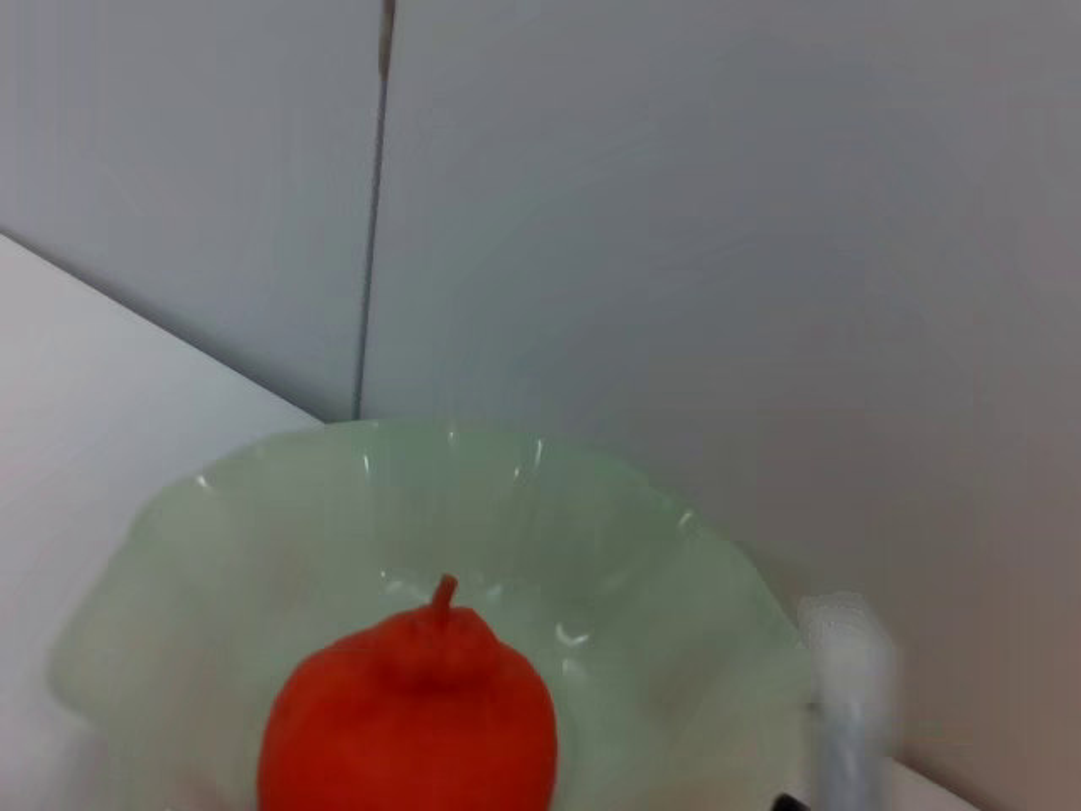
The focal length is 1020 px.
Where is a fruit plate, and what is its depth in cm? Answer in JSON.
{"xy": [651, 576], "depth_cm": 36.7}
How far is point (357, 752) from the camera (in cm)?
26.4
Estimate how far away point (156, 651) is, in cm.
29.5
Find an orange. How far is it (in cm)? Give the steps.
Pixel: (407, 715)
Edges: (279, 693), (548, 693)
Size in pixels = 548 - 279 = 269 px
True size ≈ 7.4 cm
Depth = focal length · true size / size in pixels = 1020 · 7.4 / 269 = 28.1 cm
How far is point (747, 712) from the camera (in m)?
0.32
